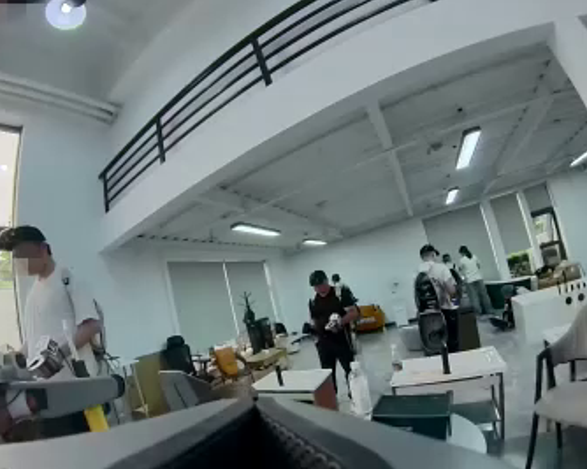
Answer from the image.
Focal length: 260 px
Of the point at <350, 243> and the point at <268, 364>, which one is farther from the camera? The point at <350, 243>.
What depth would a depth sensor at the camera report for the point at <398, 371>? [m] Approx. 1.53 meters.
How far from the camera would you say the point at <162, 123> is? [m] Approx. 3.02 meters.
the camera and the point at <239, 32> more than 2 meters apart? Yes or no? Yes.
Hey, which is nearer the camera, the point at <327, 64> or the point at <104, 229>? The point at <327, 64>.
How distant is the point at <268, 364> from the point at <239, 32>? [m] Approx. 5.20 meters.
